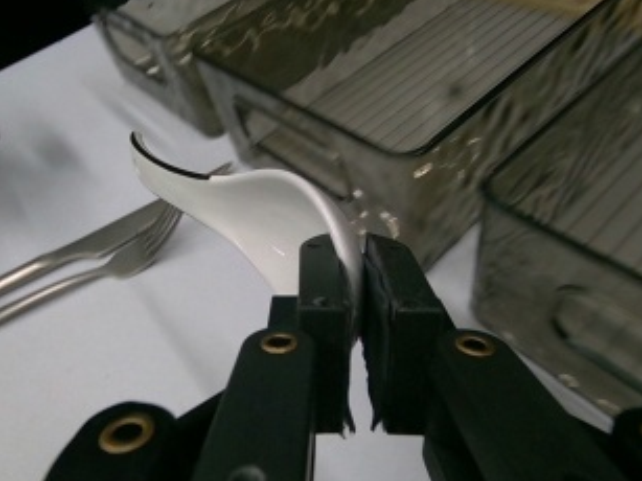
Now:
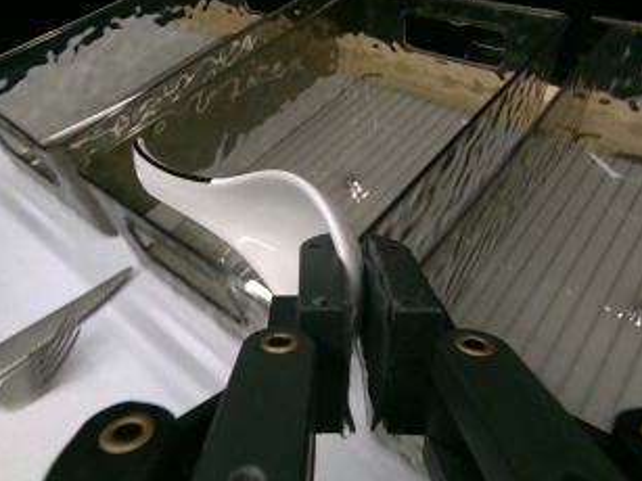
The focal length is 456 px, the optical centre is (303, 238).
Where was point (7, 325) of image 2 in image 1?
[117, 209]
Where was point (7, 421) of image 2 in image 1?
[117, 287]
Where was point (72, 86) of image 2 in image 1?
[178, 5]
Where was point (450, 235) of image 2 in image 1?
[584, 98]
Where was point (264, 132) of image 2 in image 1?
[366, 43]
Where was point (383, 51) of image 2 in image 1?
out of view
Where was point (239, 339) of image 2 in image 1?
hidden
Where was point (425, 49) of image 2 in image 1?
out of view
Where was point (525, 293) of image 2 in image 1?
out of view
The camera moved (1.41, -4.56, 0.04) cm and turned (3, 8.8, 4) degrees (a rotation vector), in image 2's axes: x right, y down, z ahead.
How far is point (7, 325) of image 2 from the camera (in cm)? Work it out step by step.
Match in image 1: (117, 209)
Lens distortion: small
Without the rotation = (117, 209) rotated by (-3, -8.8, -4) degrees = (29, 248)
Parallax in y = 248 − 325 = -77 px
Pixels from centre = 248 − 238 = 10 px
Depth = (focal length × move down − pixels from centre × move ahead) ÷ parallax = (456 × (-4.56) − 10 × 0.04) ÷ (-77) = (-2079.36 − 0.4) ÷ (-77) = -2079.76 ÷ (-77) = 27.0 cm
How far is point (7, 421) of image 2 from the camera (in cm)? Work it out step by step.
Match in image 1: (117, 287)
Lens distortion: small
Without the rotation = (117, 287) rotated by (-3, -8.8, -4) degrees = (32, 333)
Parallax in y = 333 − 421 = -88 px
Pixels from centre = 333 − 238 = 95 px
Depth = (focal length × move down − pixels from centre × move ahead) ÷ parallax = (456 × (-4.56) − 95 × 0.04) ÷ (-88) = (-2079.36 − 3.8) ÷ (-88) = -2083.16 ÷ (-88) = 23.7 cm
